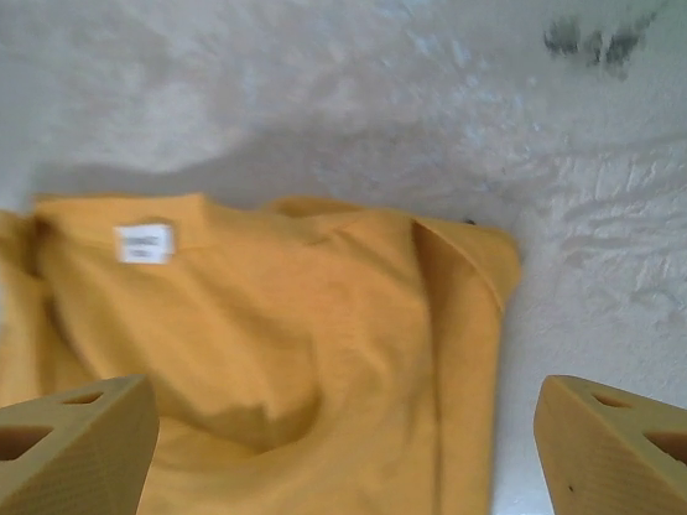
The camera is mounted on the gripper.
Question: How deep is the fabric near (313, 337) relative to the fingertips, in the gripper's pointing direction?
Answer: 7.0 centimeters

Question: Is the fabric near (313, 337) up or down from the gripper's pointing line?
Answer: down

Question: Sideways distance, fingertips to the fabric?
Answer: 1.2 centimeters left

